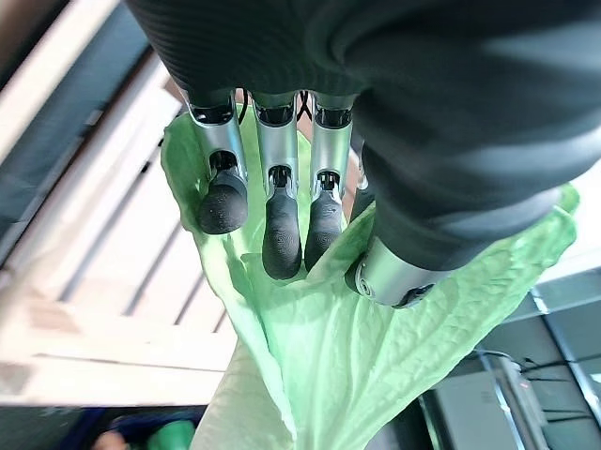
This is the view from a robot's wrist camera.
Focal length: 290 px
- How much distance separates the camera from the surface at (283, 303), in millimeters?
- approximately 127 mm
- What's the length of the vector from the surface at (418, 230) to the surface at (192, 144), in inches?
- approximately 3.5 in
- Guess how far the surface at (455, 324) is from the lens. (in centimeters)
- approximately 12.7 cm
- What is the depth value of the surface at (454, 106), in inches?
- approximately 1.7 in
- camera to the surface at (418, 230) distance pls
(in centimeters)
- approximately 6.5 cm
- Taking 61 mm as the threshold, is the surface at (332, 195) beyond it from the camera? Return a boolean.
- true
